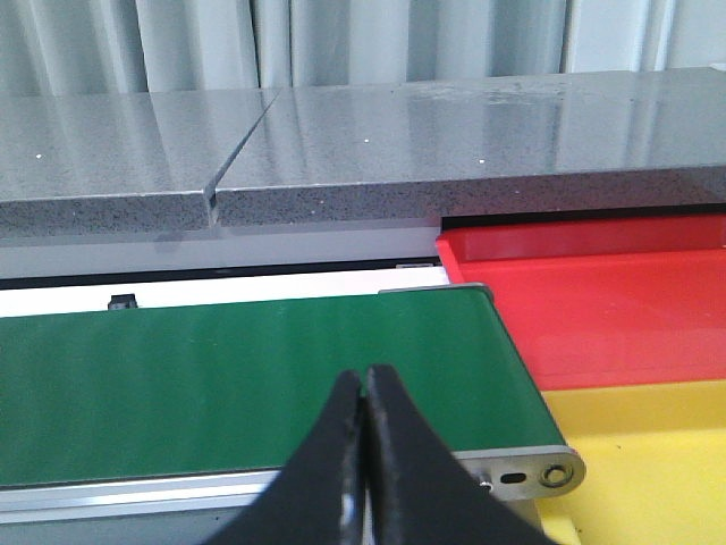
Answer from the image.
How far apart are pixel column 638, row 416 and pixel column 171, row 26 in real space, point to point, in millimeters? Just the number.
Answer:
988
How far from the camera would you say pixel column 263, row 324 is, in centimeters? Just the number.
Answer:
34
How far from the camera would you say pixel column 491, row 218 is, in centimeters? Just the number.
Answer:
53
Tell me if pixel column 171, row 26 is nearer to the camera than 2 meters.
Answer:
yes
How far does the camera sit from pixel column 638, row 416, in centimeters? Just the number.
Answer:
33
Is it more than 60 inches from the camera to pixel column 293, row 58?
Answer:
no
